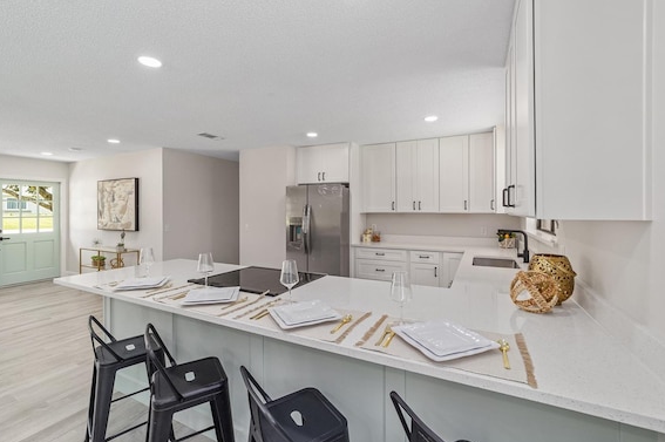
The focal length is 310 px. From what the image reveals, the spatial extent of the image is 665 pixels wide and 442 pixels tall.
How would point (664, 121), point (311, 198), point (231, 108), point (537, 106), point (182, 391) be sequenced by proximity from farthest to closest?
point (311, 198) → point (231, 108) → point (182, 391) → point (537, 106) → point (664, 121)

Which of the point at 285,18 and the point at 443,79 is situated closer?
the point at 285,18

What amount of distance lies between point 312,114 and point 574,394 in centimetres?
290

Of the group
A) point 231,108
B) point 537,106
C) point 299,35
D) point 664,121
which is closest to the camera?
point 664,121

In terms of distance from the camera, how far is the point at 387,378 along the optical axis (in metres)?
1.31

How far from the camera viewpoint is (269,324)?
134cm

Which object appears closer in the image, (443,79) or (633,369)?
(633,369)

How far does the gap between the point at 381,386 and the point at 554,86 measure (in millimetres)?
1317

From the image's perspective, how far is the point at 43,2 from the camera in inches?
57.3

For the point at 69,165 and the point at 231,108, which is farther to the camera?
the point at 69,165

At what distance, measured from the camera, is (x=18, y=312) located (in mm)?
4267

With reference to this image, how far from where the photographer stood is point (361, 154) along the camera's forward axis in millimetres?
4681

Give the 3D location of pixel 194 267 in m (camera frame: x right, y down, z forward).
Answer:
(-1.13, 0.38, 2.59)

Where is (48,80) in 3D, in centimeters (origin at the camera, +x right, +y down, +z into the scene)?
(-212, -106, 235)

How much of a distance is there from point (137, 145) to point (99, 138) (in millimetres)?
552

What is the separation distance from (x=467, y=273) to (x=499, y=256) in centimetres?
126

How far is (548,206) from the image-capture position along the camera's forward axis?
1067 millimetres

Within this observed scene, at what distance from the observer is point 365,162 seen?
468cm

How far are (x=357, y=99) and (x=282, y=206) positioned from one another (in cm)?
241

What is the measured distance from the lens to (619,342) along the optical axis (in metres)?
1.09

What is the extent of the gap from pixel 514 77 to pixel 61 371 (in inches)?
155

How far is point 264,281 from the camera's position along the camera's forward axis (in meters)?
2.04

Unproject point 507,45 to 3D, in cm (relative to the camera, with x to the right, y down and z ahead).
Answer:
(101, -102, 174)
